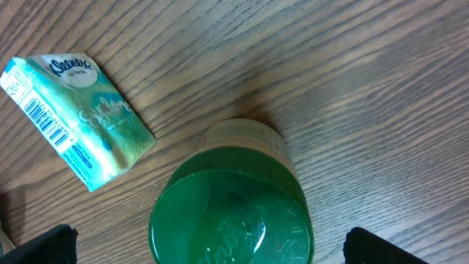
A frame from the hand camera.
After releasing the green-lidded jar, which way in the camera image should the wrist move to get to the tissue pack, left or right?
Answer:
Left.
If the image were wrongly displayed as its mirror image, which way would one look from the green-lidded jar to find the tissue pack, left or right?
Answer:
Right.
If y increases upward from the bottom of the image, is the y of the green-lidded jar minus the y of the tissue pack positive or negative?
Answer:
Negative.
